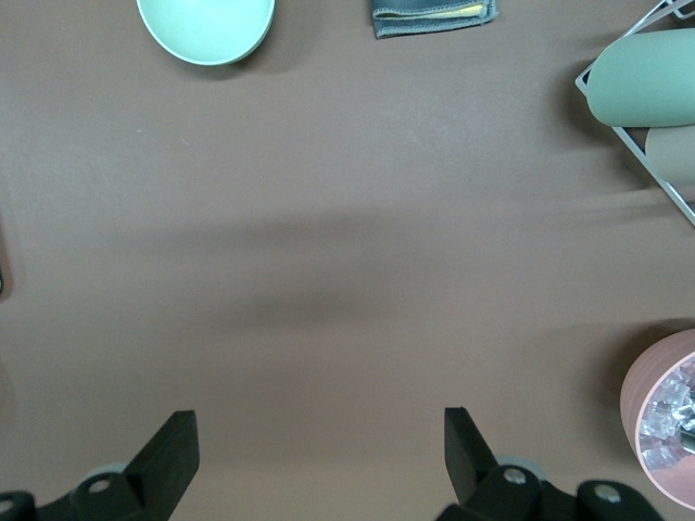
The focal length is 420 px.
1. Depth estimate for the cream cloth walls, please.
not in the image
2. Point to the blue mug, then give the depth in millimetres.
blue mug not found
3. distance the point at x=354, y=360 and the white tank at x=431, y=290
no white tank in this image
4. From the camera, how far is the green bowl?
442 mm
